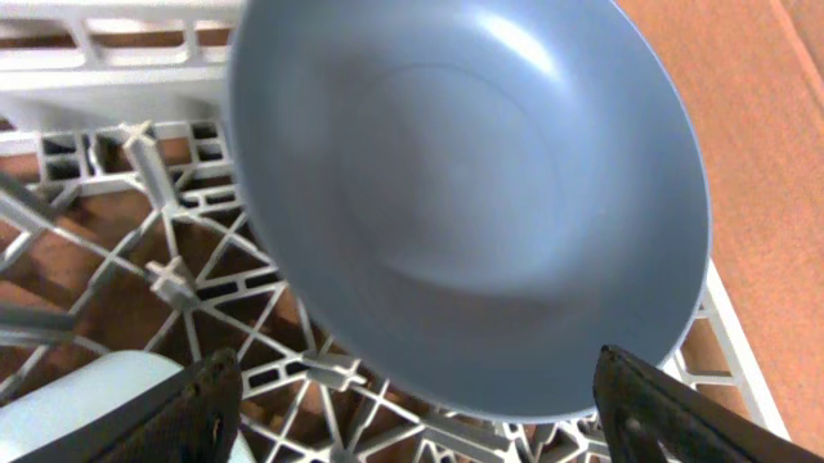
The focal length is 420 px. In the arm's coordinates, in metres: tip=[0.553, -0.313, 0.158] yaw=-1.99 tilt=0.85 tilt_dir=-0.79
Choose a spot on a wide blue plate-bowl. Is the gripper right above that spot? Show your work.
Wide blue plate-bowl: at (559, 185)
Spot straight below the gripper: (304, 381)
Error right in the picture ≈ 0.121 m
Error up in the picture ≈ 0.104 m
Picture right, in the arm's axes = (cos(yaw), sin(yaw)) = (cos(-1.99), sin(-1.99)) = (-0.407, -0.913)
Picture up, in the arm's axes = (-sin(yaw), cos(yaw)) = (0.913, -0.407)
Move = error right * picture right + error up * picture up = 0.121 * (-0.407, -0.913) + 0.104 * (0.913, -0.407) = (0.046, -0.153) m
Goal = tip + move = (0.553, -0.313) + (0.046, -0.153) = (0.599, -0.466) m
Length of the move = sqrt(0.046^2 + (-0.153)^2) = 0.160 m
Lined up (within 0.02 m)? 0.160 >= 0.02, so no
